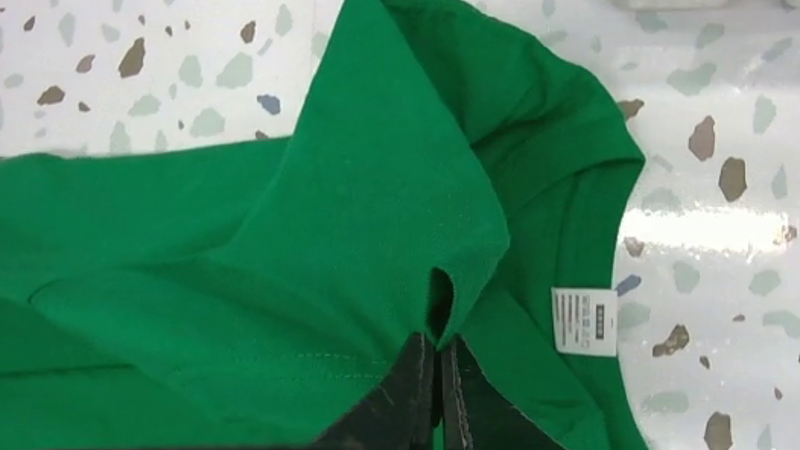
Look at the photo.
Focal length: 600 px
The true width of the neck label at pixel [584, 323] is 2.9 centimetres.
The neck label at pixel [584, 323] has a depth from the camera of 28.3 centimetres.
